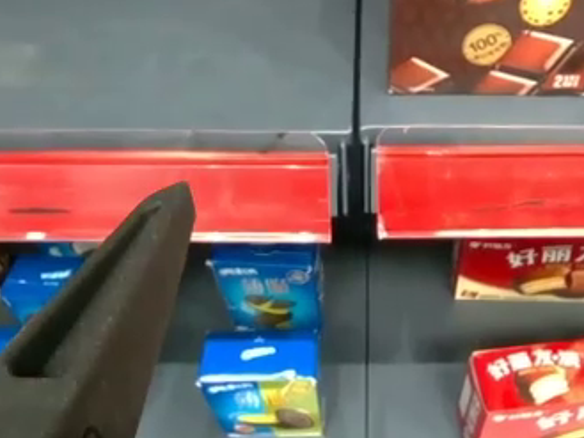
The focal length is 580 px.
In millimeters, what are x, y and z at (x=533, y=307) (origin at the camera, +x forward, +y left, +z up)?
(626, -274, -101)

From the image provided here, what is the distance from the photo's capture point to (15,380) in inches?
3.14

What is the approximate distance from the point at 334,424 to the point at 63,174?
0.42 meters

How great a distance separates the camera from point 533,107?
0.25 m

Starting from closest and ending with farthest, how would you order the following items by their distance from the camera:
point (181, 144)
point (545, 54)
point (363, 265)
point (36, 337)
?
point (36, 337) < point (545, 54) < point (181, 144) < point (363, 265)

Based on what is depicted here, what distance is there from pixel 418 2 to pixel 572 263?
45.6 cm

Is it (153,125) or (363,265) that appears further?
(363,265)

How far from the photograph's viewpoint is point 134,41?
308 millimetres

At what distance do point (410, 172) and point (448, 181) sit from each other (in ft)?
0.06

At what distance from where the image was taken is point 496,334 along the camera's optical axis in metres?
0.61

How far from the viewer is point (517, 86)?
0.815ft

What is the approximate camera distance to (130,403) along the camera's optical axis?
95 millimetres

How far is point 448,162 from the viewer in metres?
0.24

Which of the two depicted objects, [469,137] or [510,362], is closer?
[469,137]

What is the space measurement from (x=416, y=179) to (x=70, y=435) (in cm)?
19.4

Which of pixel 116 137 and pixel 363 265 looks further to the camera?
pixel 363 265

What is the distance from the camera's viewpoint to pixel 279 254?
0.55 metres

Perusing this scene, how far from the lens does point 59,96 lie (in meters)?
0.28

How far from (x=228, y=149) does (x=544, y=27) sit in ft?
0.47

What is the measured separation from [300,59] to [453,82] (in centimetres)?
7.7

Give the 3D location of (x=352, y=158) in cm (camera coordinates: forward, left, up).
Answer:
(25.6, -2.7, 2.7)

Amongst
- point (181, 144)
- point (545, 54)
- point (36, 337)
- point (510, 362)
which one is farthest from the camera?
point (510, 362)

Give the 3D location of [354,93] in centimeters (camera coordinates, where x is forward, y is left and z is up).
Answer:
(26.9, -2.9, 5.9)
